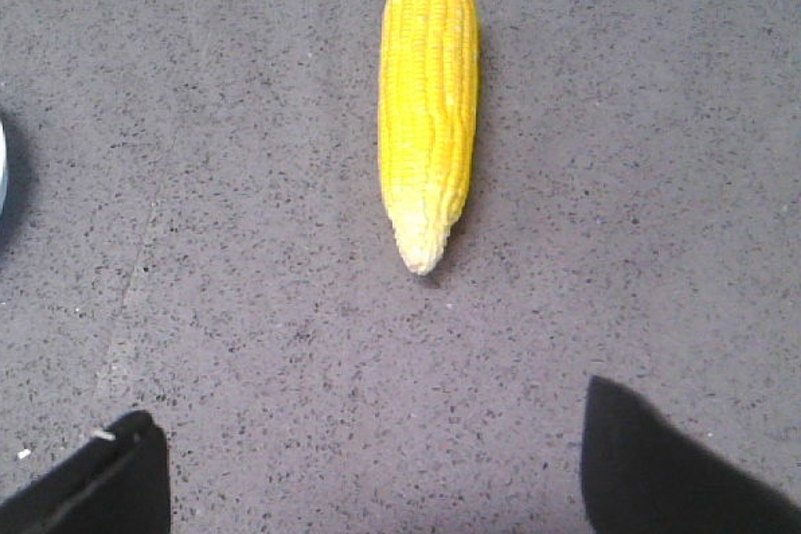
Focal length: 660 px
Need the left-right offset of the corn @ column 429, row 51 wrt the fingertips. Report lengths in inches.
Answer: right 1.0 inches
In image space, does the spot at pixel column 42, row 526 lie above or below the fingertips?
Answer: below
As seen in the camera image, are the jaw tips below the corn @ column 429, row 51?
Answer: yes
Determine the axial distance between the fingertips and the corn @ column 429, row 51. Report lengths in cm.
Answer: 24.3 centimeters
